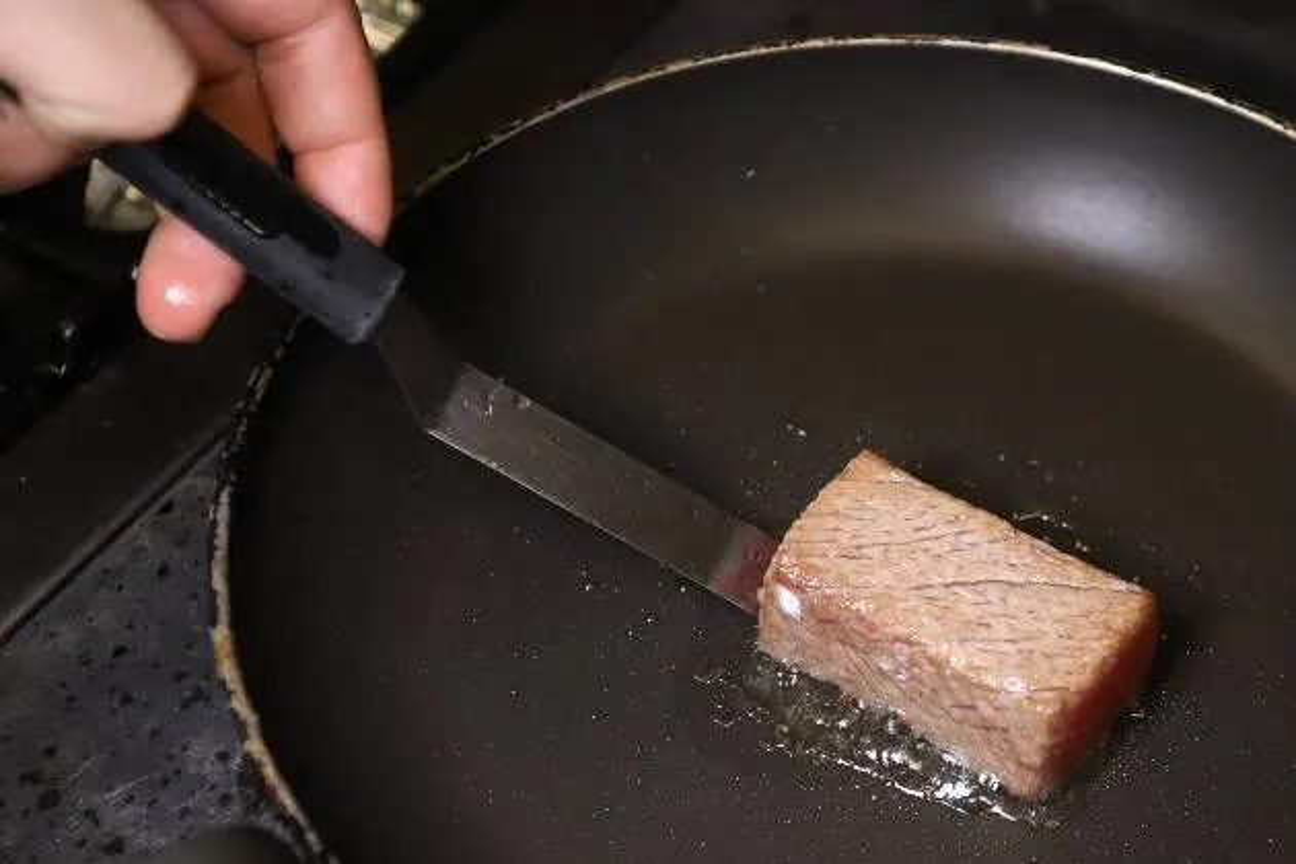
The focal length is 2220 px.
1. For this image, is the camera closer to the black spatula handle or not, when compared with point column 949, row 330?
Yes.
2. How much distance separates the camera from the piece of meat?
44.2 centimeters.
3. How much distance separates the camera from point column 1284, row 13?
56.6 centimeters.
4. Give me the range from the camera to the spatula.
46.1 centimeters.
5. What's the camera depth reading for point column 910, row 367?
51.0 centimeters.
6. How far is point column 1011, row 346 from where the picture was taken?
51.1 centimeters.
